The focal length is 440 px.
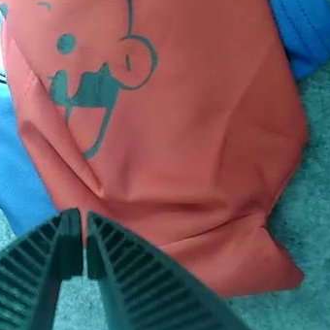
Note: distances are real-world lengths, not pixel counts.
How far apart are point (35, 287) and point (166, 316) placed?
30 mm

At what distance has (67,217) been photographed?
12.6 cm

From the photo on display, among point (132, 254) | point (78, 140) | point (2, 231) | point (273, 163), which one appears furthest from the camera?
point (2, 231)

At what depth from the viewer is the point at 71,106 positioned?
0.211m

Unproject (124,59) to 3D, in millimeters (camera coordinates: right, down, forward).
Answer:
(-20, -53, 219)

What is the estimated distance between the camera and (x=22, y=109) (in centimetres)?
21.8

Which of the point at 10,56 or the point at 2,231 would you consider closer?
the point at 10,56

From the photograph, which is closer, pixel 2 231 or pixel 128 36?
pixel 128 36

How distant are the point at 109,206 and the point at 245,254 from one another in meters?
0.069

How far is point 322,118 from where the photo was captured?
0.243 m

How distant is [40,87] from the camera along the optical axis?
0.707 ft

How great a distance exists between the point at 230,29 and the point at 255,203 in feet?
0.284

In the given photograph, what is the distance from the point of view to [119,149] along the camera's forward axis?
0.214 metres

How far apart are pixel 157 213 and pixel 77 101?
68 millimetres

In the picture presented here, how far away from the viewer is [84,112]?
21.2 centimetres

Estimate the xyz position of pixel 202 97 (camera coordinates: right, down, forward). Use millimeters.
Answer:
(19, -34, 225)

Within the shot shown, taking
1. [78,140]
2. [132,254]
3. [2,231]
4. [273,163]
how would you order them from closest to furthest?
[132,254] → [78,140] → [273,163] → [2,231]

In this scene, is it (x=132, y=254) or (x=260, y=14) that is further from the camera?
(x=260, y=14)

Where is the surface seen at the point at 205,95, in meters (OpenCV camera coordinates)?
(0.020, -0.035, 0.225)

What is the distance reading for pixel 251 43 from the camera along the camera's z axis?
22.2cm

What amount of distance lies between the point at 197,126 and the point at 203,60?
3.3cm

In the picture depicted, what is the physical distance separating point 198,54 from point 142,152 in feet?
0.187

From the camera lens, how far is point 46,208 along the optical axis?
0.229 m
